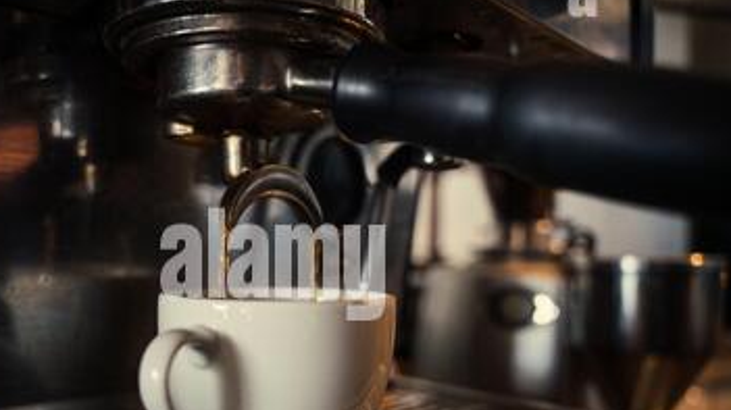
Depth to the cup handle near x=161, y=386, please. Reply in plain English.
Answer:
29.1 cm, roughly.
